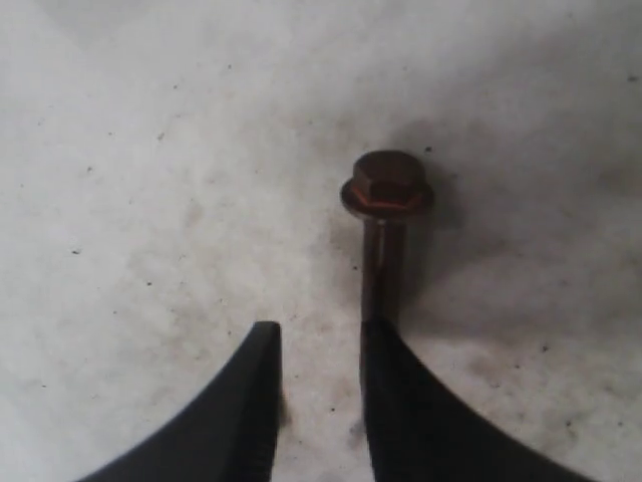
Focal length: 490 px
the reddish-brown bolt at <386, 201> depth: 109 mm
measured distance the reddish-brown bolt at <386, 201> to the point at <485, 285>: 34 mm
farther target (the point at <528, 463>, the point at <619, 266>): the point at <619, 266>
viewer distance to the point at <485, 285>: 120 mm
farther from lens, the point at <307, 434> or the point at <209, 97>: the point at <307, 434>
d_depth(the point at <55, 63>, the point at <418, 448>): 84 mm
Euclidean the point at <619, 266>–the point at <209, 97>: 106 mm
